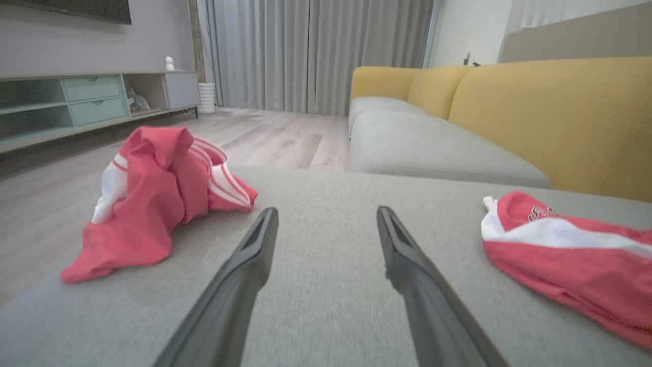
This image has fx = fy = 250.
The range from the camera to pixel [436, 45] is 2.87 m.
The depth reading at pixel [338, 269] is 0.25 m.
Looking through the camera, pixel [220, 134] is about 2.25 m away.
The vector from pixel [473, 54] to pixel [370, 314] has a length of 2.43 m.
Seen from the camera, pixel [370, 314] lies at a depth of 0.21 m.
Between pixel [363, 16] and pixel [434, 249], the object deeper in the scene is pixel [363, 16].
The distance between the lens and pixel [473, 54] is 1.96 m.
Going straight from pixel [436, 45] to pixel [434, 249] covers 3.37 m.
